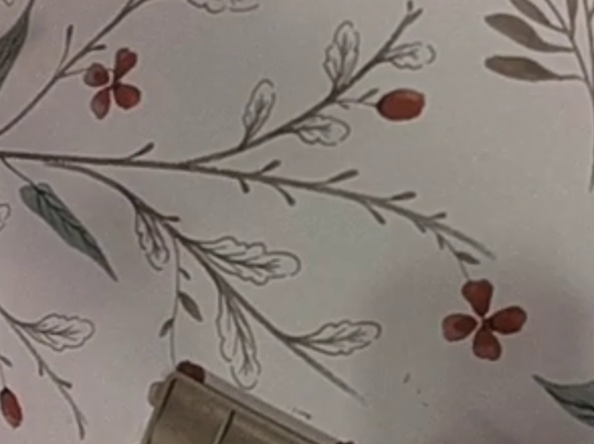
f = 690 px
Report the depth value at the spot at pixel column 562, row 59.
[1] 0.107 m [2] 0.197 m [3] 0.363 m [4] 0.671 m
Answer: [1]
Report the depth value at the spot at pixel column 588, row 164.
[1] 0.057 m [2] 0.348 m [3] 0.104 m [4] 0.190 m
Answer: [3]
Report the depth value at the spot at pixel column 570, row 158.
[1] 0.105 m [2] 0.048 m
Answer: [1]
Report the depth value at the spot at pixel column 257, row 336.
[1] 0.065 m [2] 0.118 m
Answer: [2]
